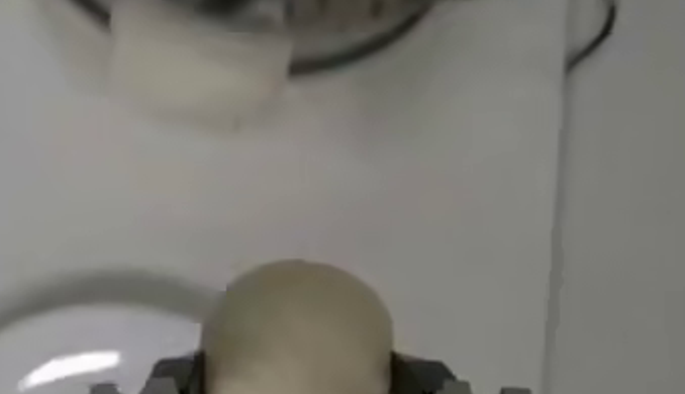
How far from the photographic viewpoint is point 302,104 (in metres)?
0.523

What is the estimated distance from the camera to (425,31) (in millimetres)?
568

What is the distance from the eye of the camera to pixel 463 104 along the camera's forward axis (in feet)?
1.878

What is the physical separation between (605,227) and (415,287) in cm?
18.9

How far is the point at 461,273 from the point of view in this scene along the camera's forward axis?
553 millimetres

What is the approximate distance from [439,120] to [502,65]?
79mm

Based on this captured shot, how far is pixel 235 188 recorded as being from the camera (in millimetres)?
496

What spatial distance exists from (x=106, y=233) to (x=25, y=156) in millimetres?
79

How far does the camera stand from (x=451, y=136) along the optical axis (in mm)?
565

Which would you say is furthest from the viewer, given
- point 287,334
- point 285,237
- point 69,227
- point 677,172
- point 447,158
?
point 677,172

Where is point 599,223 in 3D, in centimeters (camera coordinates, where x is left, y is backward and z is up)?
(-22.1, -60.4, -2.3)

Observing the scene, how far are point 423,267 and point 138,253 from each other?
0.225 m

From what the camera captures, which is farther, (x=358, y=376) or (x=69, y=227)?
(x=69, y=227)

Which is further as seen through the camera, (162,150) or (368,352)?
(162,150)

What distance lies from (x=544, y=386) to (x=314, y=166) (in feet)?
0.873

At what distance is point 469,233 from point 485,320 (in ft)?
0.237

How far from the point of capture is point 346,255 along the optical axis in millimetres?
521

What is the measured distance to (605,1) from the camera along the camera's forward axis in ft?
2.084

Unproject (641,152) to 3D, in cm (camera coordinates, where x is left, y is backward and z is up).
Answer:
(-26.6, -62.8, 3.9)

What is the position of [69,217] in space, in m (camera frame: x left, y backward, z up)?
(0.195, -0.452, -0.014)

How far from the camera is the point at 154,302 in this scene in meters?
0.466

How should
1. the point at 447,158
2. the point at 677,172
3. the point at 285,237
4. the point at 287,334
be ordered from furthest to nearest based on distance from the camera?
the point at 677,172, the point at 447,158, the point at 285,237, the point at 287,334

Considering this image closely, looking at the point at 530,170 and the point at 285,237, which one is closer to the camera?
the point at 285,237
